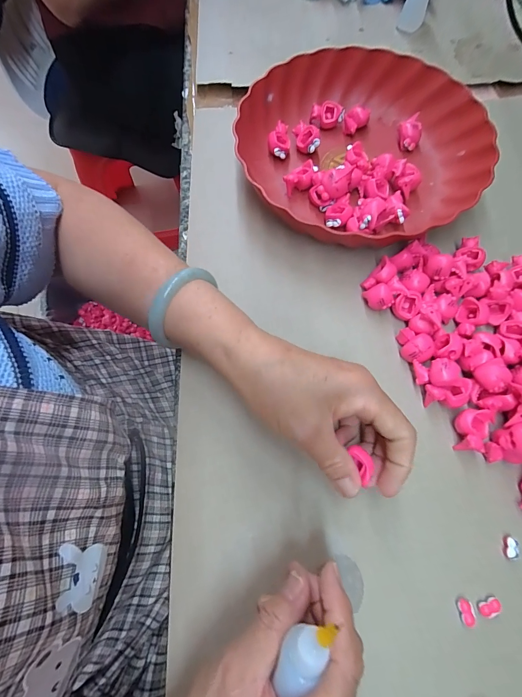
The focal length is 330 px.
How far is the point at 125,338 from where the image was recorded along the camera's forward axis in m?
0.378

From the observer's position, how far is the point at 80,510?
185mm

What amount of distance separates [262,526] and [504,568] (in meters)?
0.174

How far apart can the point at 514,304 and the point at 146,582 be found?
1.315 ft

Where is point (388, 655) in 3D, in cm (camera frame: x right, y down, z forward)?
(8.6, 20.6, 21.9)

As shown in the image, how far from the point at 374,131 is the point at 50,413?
447mm

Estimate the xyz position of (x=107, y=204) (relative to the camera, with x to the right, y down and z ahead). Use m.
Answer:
(-0.125, -0.117, 0.264)

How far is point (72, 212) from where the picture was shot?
0.249m

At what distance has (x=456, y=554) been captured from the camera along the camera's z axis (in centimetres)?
23.7

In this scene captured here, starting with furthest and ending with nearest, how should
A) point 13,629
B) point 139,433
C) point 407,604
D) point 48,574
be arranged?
1. point 139,433
2. point 407,604
3. point 48,574
4. point 13,629

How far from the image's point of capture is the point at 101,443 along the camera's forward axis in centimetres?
19.7

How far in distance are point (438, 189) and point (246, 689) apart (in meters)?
0.434

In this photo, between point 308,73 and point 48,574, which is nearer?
point 48,574

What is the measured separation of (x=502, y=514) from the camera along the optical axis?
0.244 metres

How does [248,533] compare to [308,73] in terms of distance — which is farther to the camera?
[308,73]

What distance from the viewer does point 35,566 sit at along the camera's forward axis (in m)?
0.156

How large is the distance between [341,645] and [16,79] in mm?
1095

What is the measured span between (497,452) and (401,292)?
14.4 cm

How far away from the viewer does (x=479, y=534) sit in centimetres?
24.1

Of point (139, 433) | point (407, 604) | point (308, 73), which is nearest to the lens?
point (407, 604)

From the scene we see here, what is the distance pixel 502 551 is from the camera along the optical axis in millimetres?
234

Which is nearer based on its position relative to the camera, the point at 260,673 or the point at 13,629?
the point at 13,629

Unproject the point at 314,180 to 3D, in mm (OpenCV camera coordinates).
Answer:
(53, -169, 327)
